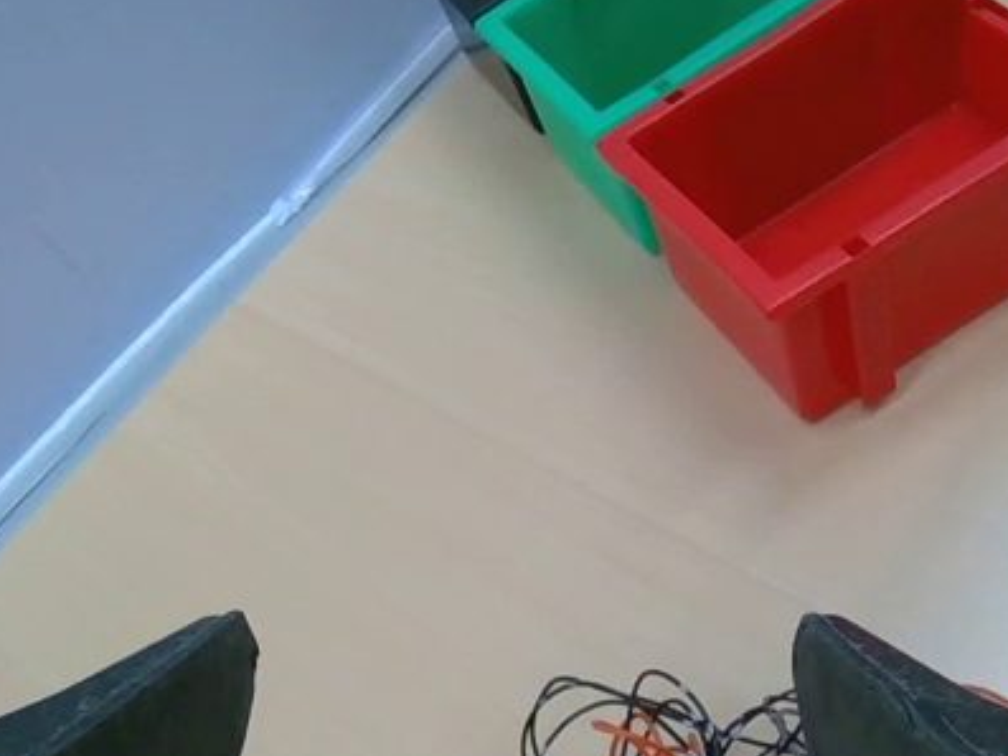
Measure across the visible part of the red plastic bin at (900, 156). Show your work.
True size ≈ 13.1 cm
Edges: (818, 2), (1007, 294)
Size in the image = √((1007 - 818)² + (294 - 2)²) = 348 px
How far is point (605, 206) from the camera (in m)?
0.467
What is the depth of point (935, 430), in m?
0.354
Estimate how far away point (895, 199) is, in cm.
41.2
